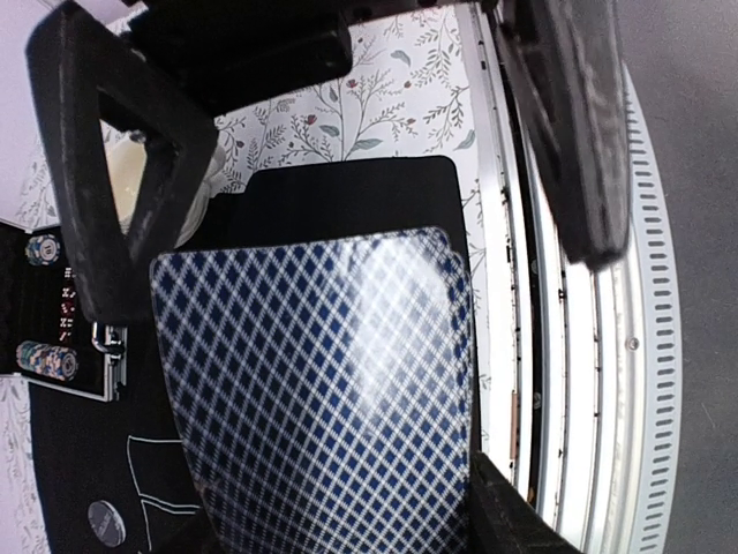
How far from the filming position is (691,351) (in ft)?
0.833

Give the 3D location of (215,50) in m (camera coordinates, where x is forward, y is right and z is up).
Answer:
(0.097, -0.044, 0.065)

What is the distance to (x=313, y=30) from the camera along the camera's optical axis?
0.095 meters

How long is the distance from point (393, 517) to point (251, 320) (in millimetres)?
51

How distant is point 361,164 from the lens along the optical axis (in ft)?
1.108

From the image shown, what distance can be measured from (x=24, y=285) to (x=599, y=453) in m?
0.674

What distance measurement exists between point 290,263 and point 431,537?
0.068m

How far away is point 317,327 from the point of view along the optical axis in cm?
7.0

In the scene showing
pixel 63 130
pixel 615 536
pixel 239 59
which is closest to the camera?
pixel 63 130

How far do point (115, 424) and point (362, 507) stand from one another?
0.412 meters

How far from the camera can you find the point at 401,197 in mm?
328

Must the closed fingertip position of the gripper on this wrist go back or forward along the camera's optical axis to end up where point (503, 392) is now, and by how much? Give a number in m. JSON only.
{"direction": "forward", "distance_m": 0.193}

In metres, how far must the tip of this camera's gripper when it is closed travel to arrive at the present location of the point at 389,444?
0.026

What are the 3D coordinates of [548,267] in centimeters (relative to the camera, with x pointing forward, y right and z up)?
(29.9, 15.0, 0.4)

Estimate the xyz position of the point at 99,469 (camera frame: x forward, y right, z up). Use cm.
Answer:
(34.9, -31.3, -23.2)

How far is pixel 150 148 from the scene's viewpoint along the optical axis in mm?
100

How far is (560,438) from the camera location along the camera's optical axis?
27.2 cm

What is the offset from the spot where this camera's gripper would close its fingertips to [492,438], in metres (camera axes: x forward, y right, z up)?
(0.188, 0.100, -0.080)

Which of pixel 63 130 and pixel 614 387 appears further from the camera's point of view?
pixel 614 387

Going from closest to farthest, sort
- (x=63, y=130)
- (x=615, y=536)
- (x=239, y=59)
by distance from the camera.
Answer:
(x=63, y=130)
(x=239, y=59)
(x=615, y=536)

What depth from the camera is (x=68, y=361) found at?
35.8 cm

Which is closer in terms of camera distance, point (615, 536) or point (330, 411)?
point (330, 411)

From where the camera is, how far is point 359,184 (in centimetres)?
33.4

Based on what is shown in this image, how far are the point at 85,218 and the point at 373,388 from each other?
0.219ft

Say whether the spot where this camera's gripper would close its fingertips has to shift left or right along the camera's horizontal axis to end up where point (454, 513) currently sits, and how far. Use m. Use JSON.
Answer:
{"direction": "right", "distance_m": 0.020}

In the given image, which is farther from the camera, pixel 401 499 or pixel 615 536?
pixel 615 536

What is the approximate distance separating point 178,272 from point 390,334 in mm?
41
